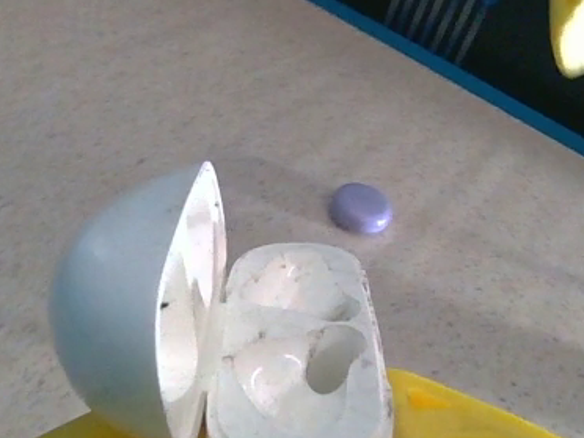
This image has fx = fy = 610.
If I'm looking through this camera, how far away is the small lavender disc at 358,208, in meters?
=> Roughly 0.487m
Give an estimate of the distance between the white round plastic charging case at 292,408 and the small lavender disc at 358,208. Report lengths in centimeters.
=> Roughly 42.6cm
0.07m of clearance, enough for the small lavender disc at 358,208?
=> Yes
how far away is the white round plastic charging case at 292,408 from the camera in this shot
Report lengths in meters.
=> Roughly 0.064m
